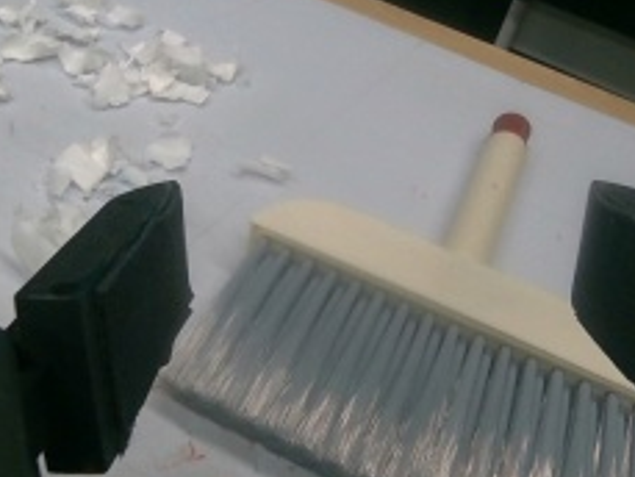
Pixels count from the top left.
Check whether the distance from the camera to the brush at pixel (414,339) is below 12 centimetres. nope
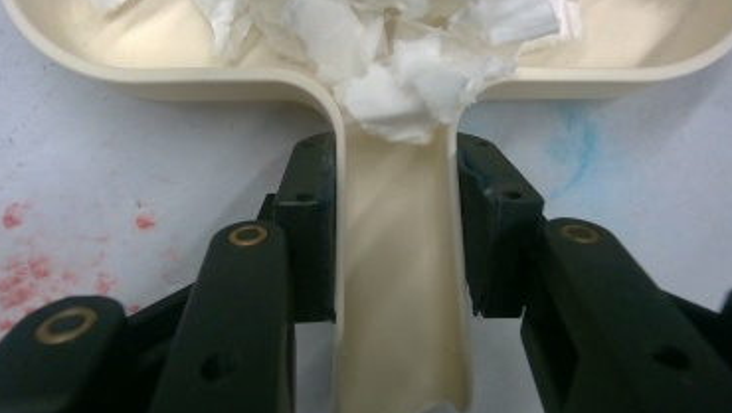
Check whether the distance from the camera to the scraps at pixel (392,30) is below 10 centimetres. yep
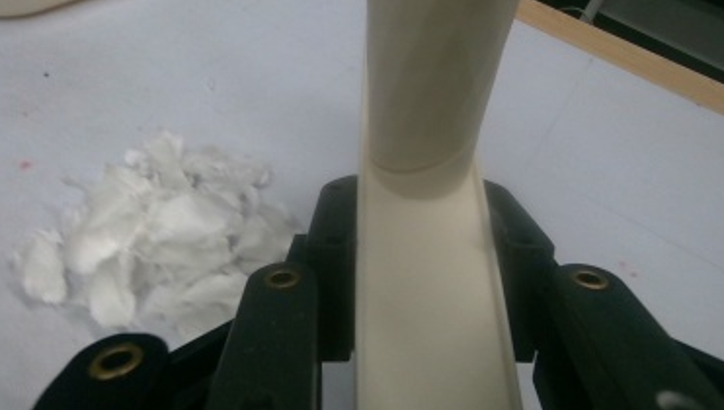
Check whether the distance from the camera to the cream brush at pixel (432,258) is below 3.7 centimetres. nope
